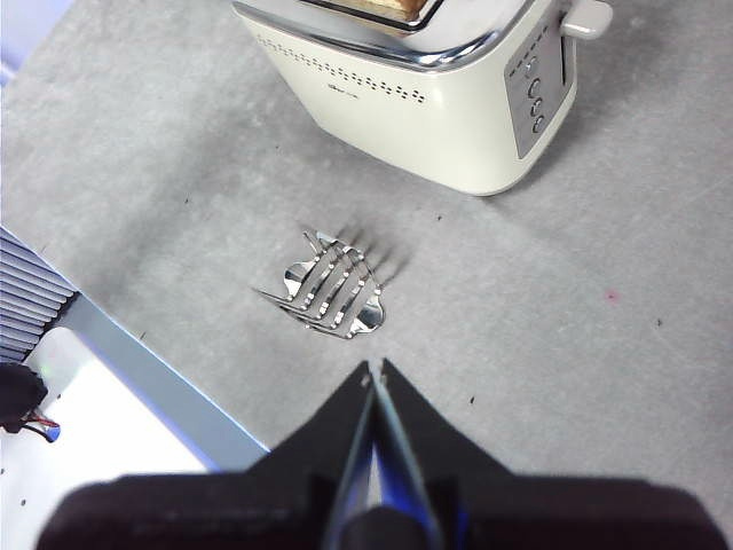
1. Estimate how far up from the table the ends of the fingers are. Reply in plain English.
To bring its tips level with the table, the hand must descend 0.293 metres.
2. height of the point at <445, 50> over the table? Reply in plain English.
Relative to the table, the height of the point at <445, 50> is 0.178 metres.
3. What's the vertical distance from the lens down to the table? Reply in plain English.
The camera is 0.411 metres above the table.
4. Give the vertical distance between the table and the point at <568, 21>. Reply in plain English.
Measured up from the table, the point at <568, 21> is at 0.135 metres.
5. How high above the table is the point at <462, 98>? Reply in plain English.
Relative to the table, the height of the point at <462, 98> is 0.144 metres.
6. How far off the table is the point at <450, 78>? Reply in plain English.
The point at <450, 78> is 0.164 metres above the table.
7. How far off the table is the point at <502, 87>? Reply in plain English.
Relative to the table, the height of the point at <502, 87> is 0.136 metres.
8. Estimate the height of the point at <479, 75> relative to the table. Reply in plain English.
The point at <479, 75> is 0.158 metres above the table.
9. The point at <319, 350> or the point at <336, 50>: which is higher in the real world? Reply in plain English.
Of the point at <319, 350> and the point at <336, 50>, the point at <336, 50> is higher.
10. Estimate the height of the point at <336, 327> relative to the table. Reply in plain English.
Measured up from the table, the point at <336, 327> is at 0.000 metres.
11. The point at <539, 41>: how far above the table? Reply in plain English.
The point at <539, 41> is 0.137 metres above the table.
